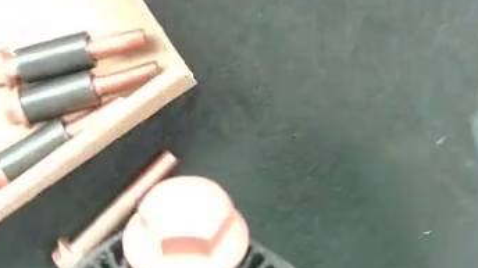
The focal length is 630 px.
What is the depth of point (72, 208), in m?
0.310
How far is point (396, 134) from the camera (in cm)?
30.5
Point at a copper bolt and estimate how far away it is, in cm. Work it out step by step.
Location: (166, 163)
Endpoints: (54, 263), (174, 156)
Size in pixels = √((174 - 54)² + (263 - 156)²) = 161 px
Actual size ≈ 7.8 cm
Distance from the camera = focal length × actual size / size in pixels = 630 × 7.8 / 161 = 30.5 cm
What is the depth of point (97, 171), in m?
0.311
